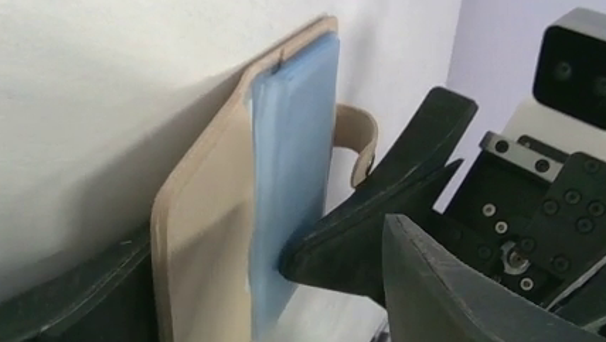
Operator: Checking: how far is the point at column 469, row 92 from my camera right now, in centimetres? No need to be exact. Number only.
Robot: 82
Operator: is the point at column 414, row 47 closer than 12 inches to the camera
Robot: No
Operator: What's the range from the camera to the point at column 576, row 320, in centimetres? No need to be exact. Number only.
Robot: 19
